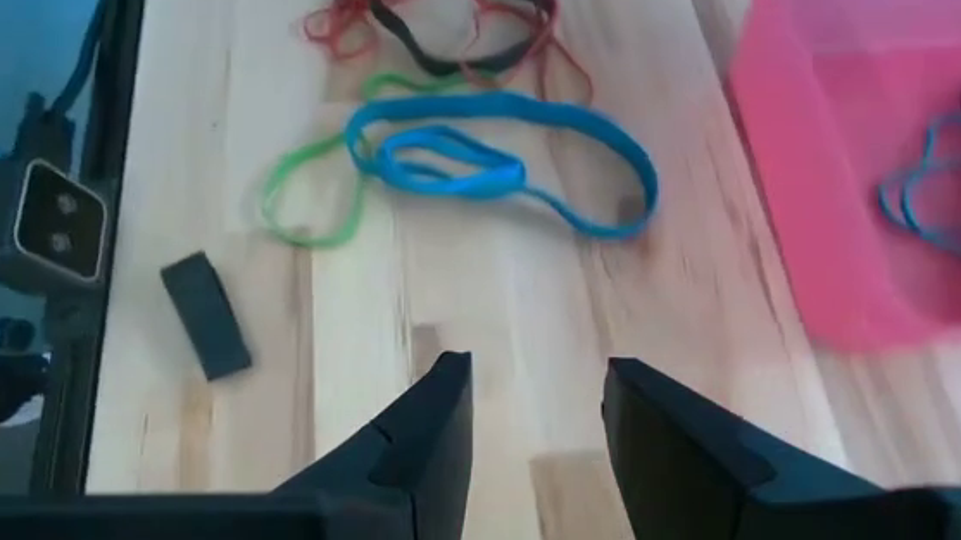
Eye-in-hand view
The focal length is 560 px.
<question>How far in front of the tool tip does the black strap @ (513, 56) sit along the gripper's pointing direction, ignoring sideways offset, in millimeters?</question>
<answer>about 228 mm</answer>
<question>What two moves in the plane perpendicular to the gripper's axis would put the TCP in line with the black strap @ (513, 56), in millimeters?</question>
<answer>right by 1 mm and up by 61 mm</answer>
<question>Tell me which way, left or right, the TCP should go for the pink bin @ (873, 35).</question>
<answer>right</answer>
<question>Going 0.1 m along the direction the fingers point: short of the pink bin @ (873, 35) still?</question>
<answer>yep</answer>
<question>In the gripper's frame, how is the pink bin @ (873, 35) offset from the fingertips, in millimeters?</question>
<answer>right by 201 mm, up by 73 mm and forward by 239 mm</answer>
